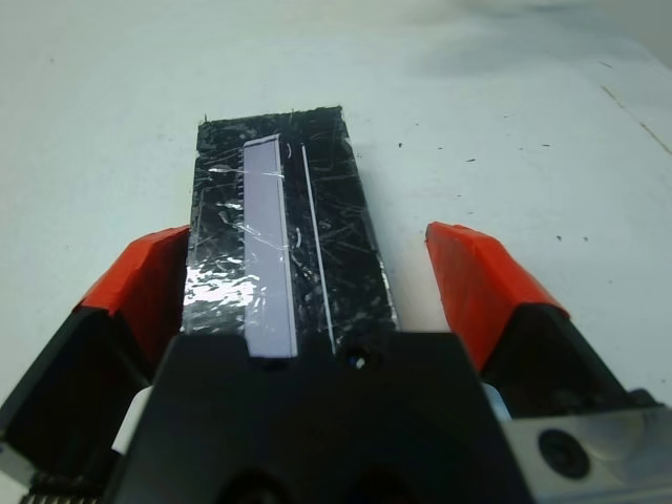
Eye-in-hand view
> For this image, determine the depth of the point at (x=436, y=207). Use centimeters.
The depth is 12.9cm.
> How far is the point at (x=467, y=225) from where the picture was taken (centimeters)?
About 12.4cm from the camera.
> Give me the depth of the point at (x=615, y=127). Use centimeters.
Around 14.7cm.
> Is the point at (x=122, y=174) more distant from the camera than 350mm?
no
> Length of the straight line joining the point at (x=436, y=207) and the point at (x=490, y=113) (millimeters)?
Somewhere around 67mm.
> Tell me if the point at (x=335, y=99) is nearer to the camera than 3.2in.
no
